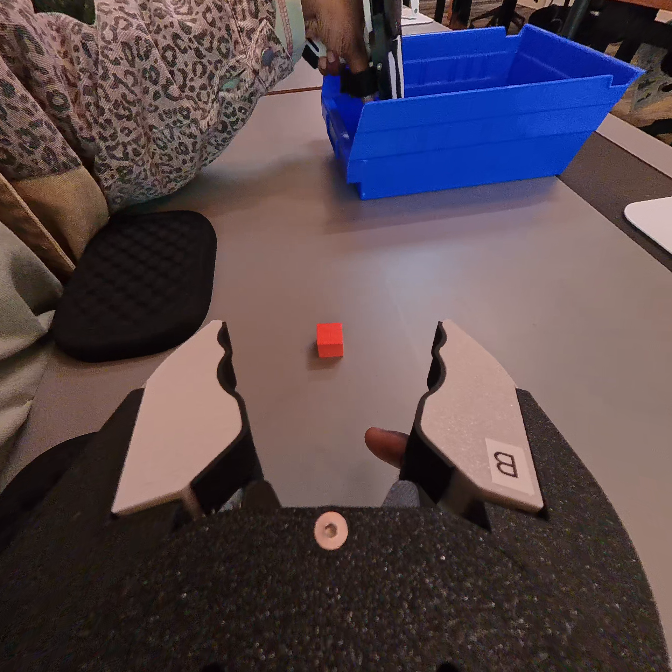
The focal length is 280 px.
What's the depth of the point at x=438, y=143 in this frame? A rough figure will do. Tell me briefly.
=> About 12in from the camera.
How far would I have to move to get from the point at x=51, y=88 to the point at x=198, y=116 in a straight line? A rough figure will do. Answer in a sentence.
=> It comes to 5in.
Tell me if the point at x=516, y=318 is beyond 16in from the camera.
=> No.
I want to know how far the point at x=516, y=318 is from the point at x=438, y=143. A rough figure will do. Answer in a sentence.
=> My estimate is 8in.
Compute the norm of the vector from the point at x=528, y=8 to the point at x=362, y=2. A rough figure will do. Tell me briefly.
=> Around 214in.
Can you tell how far the point at x=198, y=116 is from the camera? A rough figure will do. Answer in a sentence.
=> It's about 12in away.
